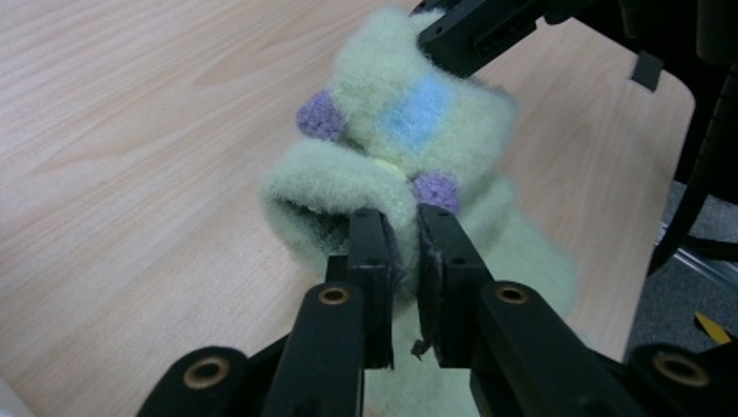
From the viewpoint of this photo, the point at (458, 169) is 9.7 cm away.
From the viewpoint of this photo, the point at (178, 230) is 16.5 cm away.
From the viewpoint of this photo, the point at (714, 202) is 107.3 cm away.
